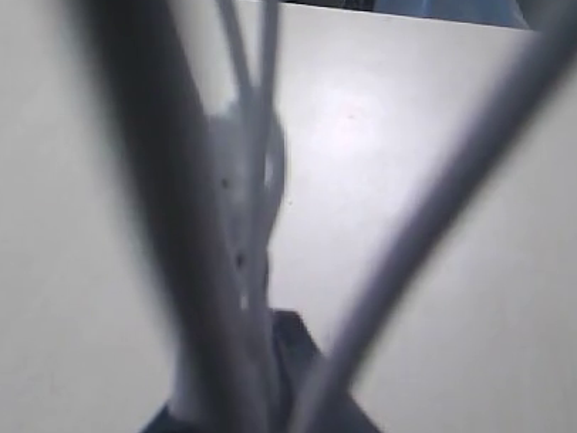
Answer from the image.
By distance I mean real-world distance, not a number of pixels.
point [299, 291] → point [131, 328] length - 4 inches
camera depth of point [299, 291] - 16 inches
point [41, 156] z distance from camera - 19 inches
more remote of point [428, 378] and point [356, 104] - point [356, 104]
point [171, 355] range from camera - 14 inches
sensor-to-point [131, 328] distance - 15 inches
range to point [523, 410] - 14 inches
